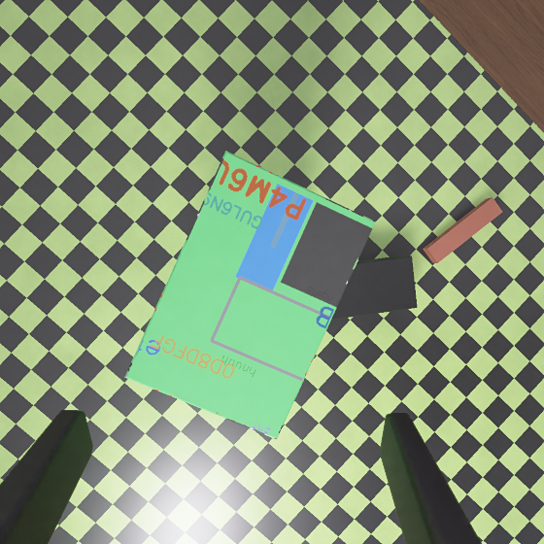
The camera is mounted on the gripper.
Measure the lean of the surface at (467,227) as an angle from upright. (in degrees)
90
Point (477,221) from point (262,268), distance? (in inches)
13.2
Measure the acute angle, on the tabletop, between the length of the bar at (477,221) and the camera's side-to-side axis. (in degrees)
38
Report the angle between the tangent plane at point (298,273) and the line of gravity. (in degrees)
90
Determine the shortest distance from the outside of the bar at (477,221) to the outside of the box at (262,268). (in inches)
5.2
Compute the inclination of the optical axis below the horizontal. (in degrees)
85
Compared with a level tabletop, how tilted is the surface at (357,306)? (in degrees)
0
